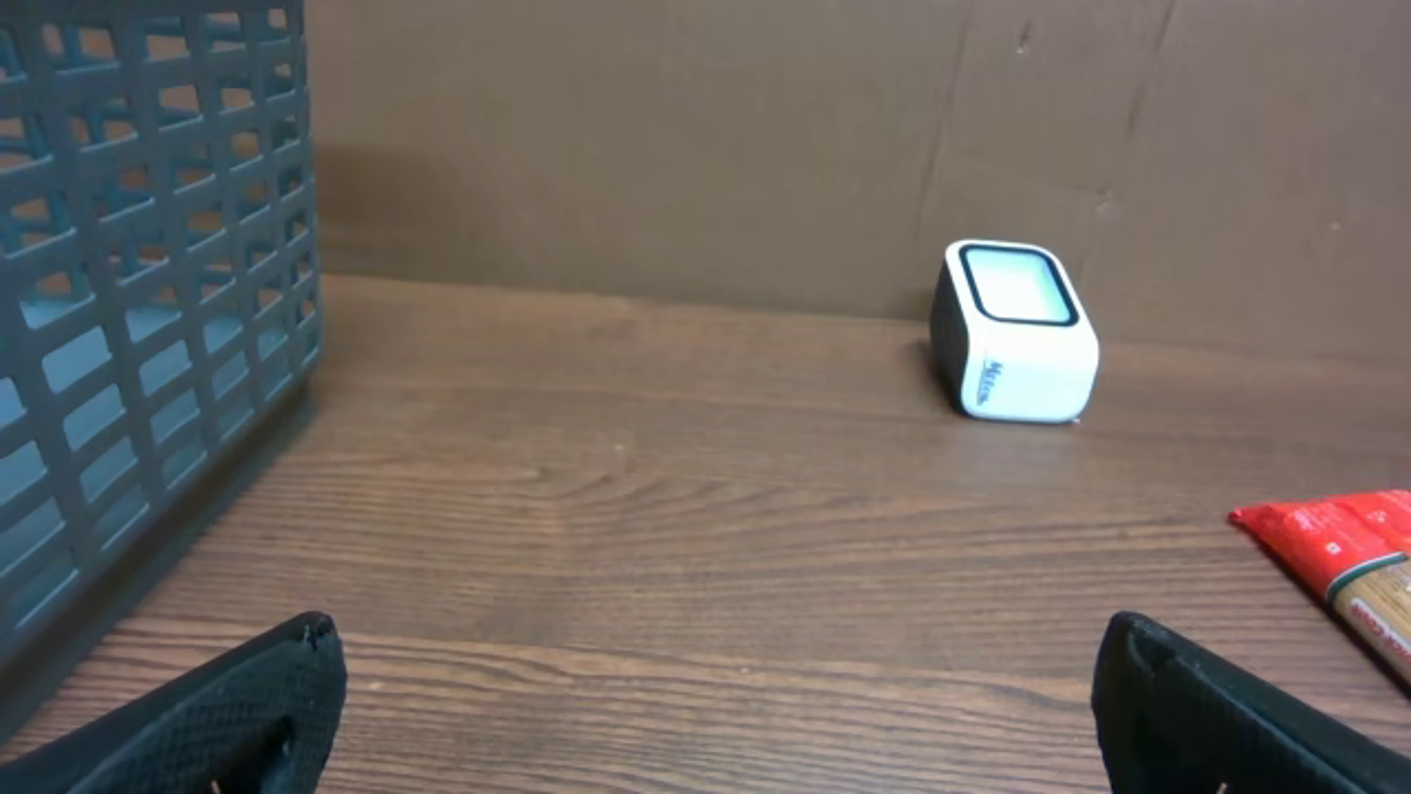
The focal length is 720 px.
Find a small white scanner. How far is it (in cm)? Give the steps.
Location: (1015, 331)
Edges: (931, 331), (1094, 331)
Span in the image = 1094 - 931 = 163 px
True span ≈ 10.9 cm
Distance = focal length * true span / span in the image = 720 * 10.9 / 163 = 48.1 cm
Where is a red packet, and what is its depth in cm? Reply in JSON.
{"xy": [1345, 554], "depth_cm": 34.6}
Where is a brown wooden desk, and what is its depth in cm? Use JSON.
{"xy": [662, 519], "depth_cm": 37.0}
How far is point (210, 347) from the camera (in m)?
0.307
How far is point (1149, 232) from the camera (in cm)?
58.6
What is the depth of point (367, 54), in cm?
53.9
